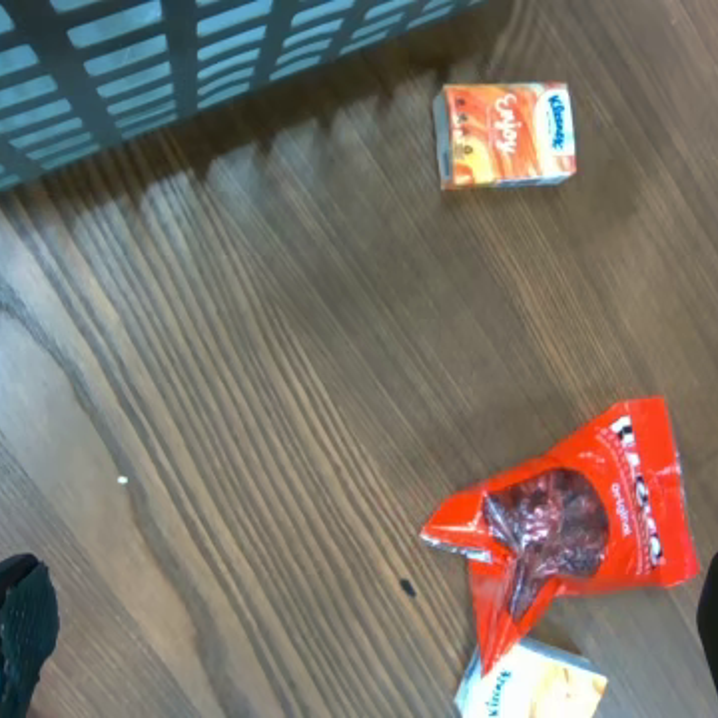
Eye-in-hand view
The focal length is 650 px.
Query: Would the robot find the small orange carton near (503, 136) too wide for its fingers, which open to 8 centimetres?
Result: no
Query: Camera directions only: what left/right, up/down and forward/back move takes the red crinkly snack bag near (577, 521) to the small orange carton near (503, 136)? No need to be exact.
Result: left by 4 centimetres; up by 21 centimetres; forward by 1 centimetre
